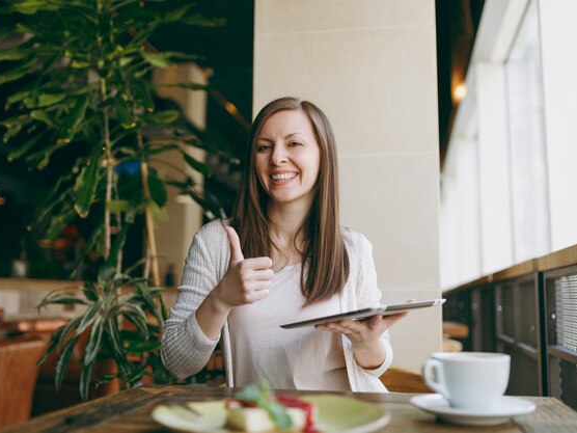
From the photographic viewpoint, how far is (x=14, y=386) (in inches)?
113

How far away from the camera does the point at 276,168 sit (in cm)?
160

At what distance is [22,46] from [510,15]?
3.02 metres

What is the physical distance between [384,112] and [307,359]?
1216 mm

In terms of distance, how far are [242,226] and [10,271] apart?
7.78 meters

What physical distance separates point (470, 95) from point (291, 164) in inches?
183

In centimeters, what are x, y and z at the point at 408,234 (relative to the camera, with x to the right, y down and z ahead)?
(46, 7, 227)

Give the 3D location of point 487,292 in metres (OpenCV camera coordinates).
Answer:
(1.42, 0.54, 4.23)

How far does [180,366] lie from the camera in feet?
4.69

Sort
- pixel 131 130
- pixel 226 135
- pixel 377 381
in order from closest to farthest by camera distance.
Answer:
1. pixel 377 381
2. pixel 131 130
3. pixel 226 135

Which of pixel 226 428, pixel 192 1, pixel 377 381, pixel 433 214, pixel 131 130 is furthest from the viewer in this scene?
pixel 192 1

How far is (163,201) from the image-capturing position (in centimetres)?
271

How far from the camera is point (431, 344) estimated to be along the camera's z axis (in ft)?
7.30

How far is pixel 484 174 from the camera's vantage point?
5.79 m

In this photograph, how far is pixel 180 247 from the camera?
8368mm

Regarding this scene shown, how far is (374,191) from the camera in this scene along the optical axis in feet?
7.63

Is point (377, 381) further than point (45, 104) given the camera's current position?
No

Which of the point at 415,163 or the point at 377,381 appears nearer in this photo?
the point at 377,381

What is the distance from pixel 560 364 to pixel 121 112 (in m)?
1.99

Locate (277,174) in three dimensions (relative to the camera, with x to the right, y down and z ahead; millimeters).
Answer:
(-29, -112, 1607)

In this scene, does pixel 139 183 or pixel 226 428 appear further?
pixel 139 183

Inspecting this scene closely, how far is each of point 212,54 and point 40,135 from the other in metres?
2.85

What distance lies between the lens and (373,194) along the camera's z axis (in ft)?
7.63
